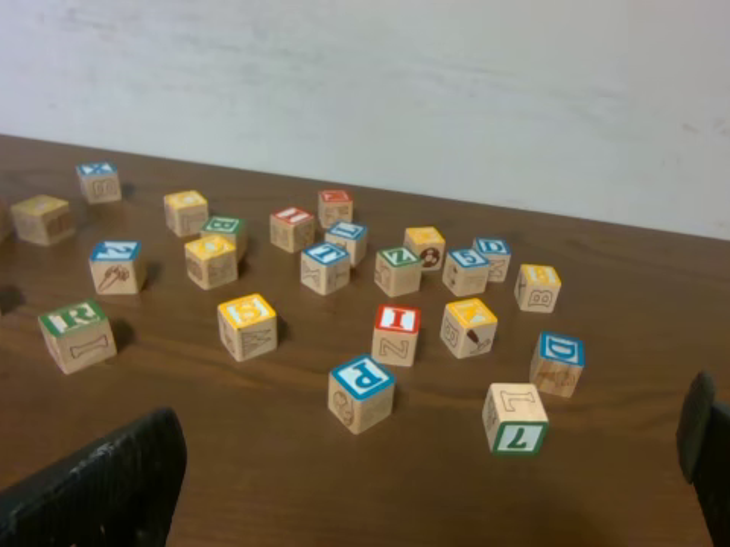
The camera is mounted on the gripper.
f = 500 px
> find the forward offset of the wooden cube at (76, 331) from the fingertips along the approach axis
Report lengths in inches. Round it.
7 in
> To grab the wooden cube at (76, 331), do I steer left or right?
Left
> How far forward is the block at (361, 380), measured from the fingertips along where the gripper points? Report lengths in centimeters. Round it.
17 cm
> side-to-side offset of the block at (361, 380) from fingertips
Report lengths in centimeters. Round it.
Left: 4 cm
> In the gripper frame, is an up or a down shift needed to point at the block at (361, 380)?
Down
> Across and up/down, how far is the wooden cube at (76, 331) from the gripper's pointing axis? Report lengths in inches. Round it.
Left: 8 in, then down: 3 in
